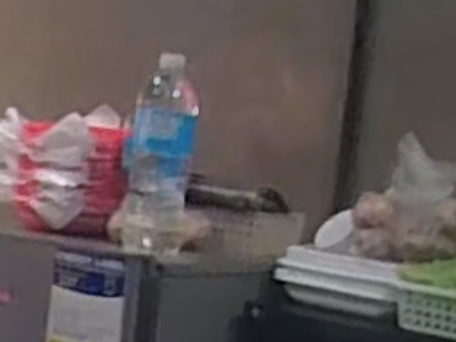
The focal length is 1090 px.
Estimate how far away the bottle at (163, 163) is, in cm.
139.3
